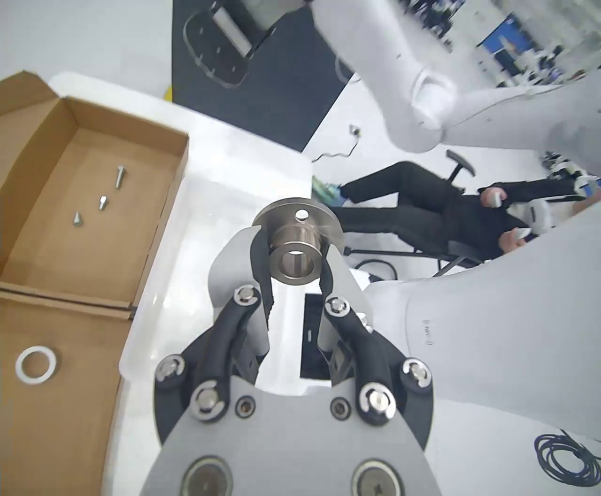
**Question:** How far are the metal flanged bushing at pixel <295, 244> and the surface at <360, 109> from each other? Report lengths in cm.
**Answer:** I'd say 247.0 cm.

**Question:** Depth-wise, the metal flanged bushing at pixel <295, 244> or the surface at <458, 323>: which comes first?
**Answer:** the metal flanged bushing at pixel <295, 244>

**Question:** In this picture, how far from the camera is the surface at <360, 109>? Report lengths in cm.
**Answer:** Around 209.4 cm.

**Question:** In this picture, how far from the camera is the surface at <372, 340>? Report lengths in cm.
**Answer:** Roughly 7.9 cm from the viewpoint.

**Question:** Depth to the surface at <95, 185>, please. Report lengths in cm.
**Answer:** 37.8 cm.

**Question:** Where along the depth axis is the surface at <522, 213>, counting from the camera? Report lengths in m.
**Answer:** 0.991 m.

